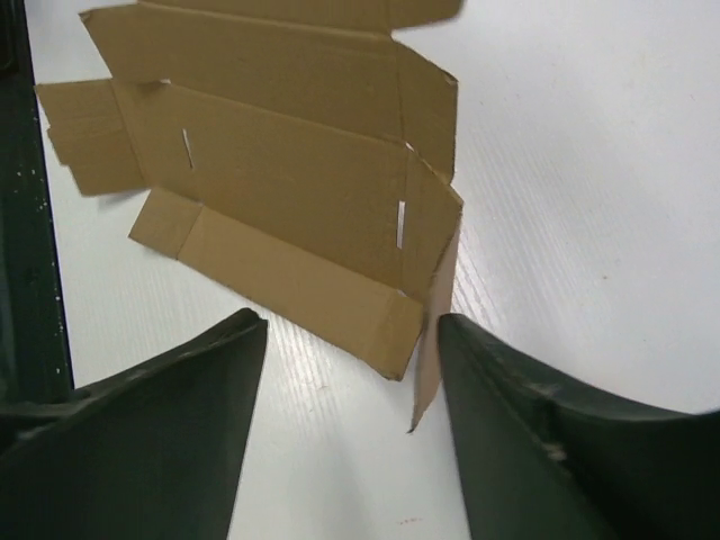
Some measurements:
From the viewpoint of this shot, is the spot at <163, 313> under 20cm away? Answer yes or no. no
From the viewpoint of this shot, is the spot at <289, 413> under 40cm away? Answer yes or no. yes
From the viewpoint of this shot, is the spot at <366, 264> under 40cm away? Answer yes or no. yes
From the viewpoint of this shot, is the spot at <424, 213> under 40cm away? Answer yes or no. yes
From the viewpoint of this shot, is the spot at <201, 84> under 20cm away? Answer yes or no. no
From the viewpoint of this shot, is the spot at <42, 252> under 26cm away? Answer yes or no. no
